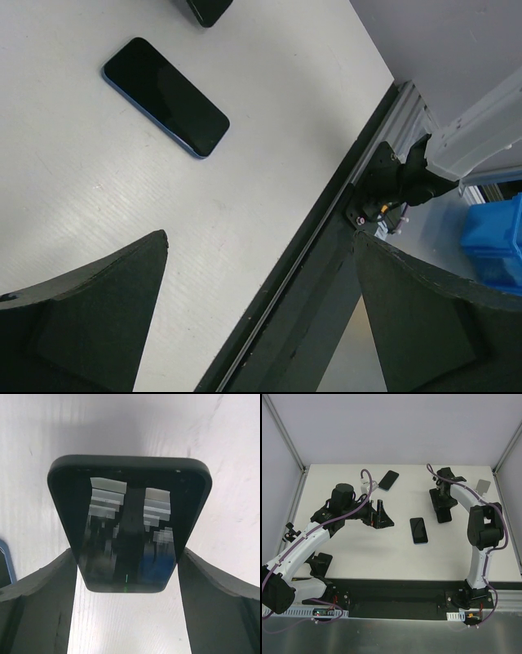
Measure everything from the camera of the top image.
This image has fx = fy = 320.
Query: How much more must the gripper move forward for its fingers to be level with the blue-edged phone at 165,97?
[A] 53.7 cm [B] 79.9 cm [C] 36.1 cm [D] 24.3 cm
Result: [D] 24.3 cm
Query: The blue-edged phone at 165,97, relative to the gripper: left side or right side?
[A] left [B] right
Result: [A] left
